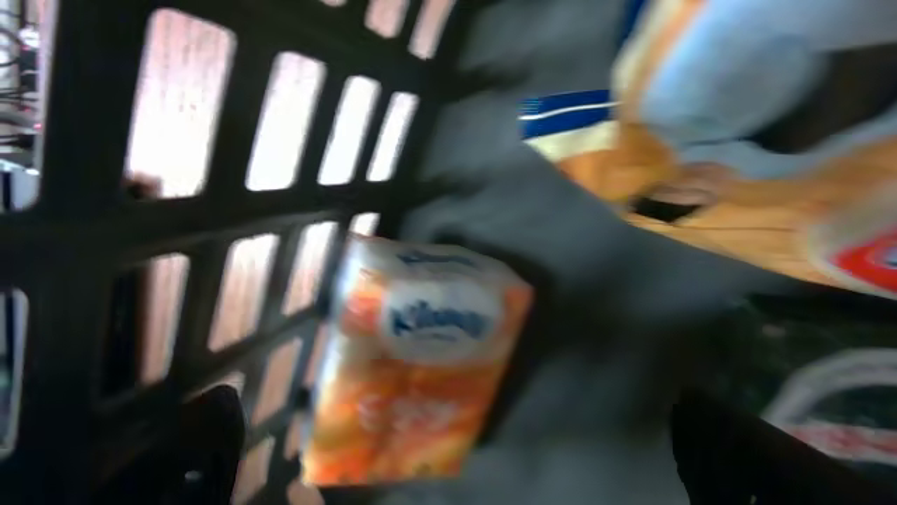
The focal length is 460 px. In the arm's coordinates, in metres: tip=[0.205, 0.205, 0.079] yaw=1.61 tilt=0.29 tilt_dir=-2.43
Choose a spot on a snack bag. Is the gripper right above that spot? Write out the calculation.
Snack bag: at (430, 300)
Going straight down, the gripper lands at: (469, 350)
Offset right in the picture ≈ -0.009 m
Offset up in the picture ≈ 0.015 m
Picture right, in the arm's axes = (cos(yaw), sin(yaw)) = (cos(1.61), sin(1.61)) = (-0.039, 0.999)
Picture up, in the arm's axes = (-sin(yaw), cos(yaw)) = (-0.999, -0.039)
Move = offset right × picture right + offset up × picture up = -0.009 × (-0.039, 0.999) + 0.015 × (-0.999, -0.039) = (-0.015, -0.010) m
Target = tip + move = (0.205, 0.205) + (-0.015, -0.010) = (0.190, 0.195) m
Distance to move = √((-0.015)² + (-0.010)²) = 0.018 m
Lined up (within 0.02 m)? 0.018 < 0.02, so yes
